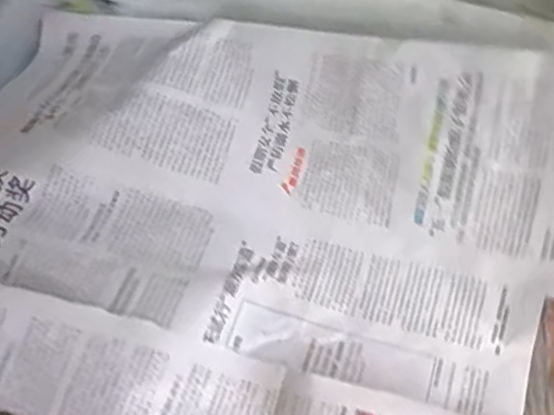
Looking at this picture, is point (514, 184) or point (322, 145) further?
point (322, 145)

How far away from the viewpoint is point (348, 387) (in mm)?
340

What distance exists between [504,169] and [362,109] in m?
0.10

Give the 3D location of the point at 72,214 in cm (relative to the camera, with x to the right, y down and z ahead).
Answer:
(-12.6, 0.7, 41.8)

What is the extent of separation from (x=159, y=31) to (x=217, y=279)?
19.7cm

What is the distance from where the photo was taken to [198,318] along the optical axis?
1.223ft

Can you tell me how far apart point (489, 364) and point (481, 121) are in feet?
0.49

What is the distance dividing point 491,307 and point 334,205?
12.4 cm

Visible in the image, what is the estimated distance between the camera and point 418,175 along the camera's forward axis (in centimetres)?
38.8

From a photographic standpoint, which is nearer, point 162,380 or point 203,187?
point 162,380

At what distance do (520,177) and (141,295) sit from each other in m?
0.24

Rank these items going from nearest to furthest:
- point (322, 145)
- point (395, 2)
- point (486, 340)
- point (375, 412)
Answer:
point (375, 412), point (486, 340), point (322, 145), point (395, 2)

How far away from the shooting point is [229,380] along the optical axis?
14.19 inches

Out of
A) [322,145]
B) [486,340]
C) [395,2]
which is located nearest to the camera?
[486,340]

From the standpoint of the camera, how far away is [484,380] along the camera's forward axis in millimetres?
350

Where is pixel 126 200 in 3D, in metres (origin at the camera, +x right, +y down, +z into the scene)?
(-0.095, -0.001, 0.425)

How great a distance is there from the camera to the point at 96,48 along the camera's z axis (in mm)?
500

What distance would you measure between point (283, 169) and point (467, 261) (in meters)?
0.14

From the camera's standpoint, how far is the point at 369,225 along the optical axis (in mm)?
402

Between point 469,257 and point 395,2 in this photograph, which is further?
point 395,2

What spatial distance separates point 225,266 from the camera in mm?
397

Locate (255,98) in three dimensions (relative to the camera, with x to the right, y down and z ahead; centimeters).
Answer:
(-1.2, -7.3, 44.2)

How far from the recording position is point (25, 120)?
1.509ft
